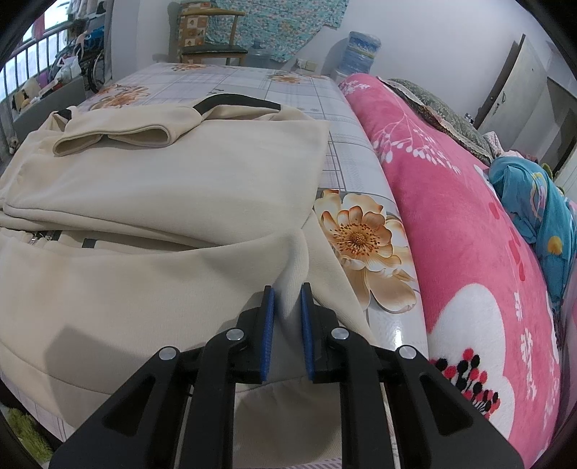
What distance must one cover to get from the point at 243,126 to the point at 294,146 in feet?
0.20

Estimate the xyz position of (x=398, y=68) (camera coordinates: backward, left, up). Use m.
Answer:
(-1.267, -0.938, 1.416)

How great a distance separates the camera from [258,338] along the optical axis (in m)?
0.08

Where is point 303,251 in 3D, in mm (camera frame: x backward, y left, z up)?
(-127, -10, -8)

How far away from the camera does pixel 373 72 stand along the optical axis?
1.33 meters

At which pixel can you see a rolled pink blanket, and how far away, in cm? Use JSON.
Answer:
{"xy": [450, 224], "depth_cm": 18.3}

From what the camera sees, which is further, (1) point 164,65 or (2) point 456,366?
(1) point 164,65

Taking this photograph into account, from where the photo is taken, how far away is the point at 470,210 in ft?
0.69

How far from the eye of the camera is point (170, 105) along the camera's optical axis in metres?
0.20

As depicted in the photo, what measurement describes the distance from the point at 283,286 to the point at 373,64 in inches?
77.66

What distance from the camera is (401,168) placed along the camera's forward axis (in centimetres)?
25.4

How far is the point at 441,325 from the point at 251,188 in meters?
0.18

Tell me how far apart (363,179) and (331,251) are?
0.11m

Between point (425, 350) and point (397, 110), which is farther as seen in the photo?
point (397, 110)

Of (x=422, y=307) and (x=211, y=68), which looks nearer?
(x=422, y=307)

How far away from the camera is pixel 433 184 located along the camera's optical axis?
0.731 ft

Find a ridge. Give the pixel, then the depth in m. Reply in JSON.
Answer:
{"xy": [294, 259], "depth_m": 0.124}

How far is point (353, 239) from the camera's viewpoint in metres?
0.17

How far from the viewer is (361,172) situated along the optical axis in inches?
8.71

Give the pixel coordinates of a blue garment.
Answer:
(537, 205)
